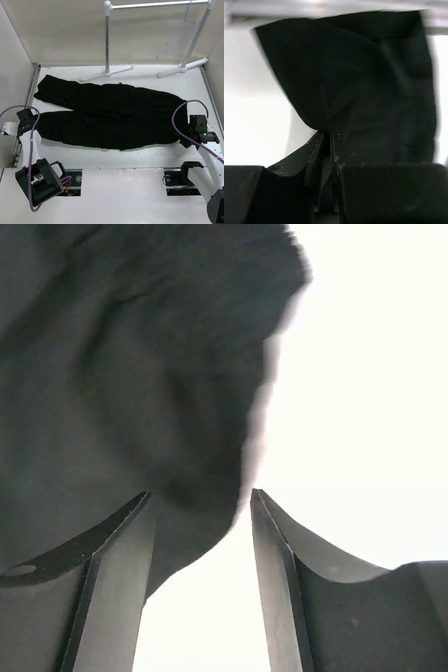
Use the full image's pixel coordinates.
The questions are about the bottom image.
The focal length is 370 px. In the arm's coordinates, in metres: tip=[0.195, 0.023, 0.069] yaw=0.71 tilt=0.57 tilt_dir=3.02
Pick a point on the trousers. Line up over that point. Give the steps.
Trousers: pixel (83, 364)
Going straight down, the gripper lands at: (238, 454)
Error right in the image ≈ -0.072 m
Error up in the image ≈ 0.043 m
Image right, in the arm's axes = (cos(yaw), sin(yaw)) = (cos(0.71), sin(0.71)) = (0.758, 0.652)
Image up, in the arm's axes = (-sin(yaw), cos(yaw)) = (-0.652, 0.758)
Move = error right × image right + error up × image up = -0.072 × (0.758, 0.652) + 0.043 × (-0.652, 0.758) = (-0.083, -0.014) m
New position = tip + move = (0.195, 0.023) + (-0.083, -0.014) = (0.112, 0.009) m
Distance to move = √((-0.083)² + (-0.014)²) = 0.084 m
Lined up to begin with (within 0.02 m)? 0.084 ≥ 0.02, so no
